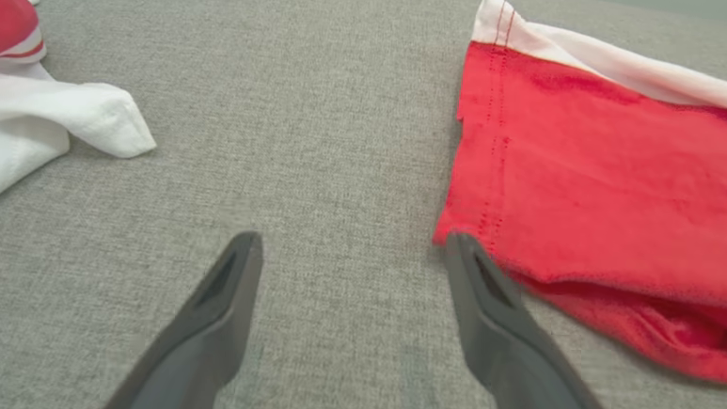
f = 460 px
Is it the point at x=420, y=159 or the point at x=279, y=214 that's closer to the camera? point at x=279, y=214
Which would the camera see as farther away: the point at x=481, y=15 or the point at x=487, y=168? point at x=481, y=15
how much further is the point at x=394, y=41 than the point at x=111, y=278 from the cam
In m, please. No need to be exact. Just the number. 0.11
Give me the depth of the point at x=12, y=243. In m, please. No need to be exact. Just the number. 0.14
